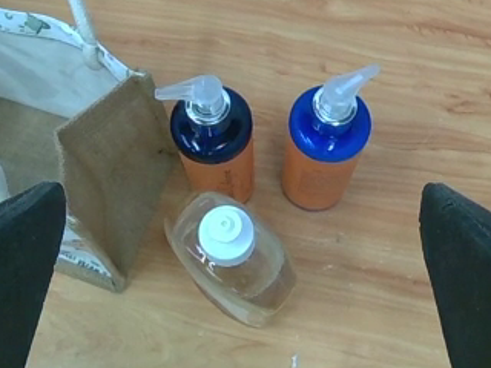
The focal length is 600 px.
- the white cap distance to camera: 31.9 cm
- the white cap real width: 3.1 cm
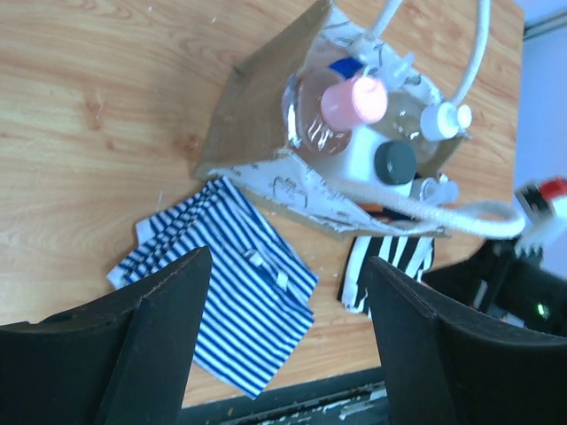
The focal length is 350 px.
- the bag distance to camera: 27.0 cm
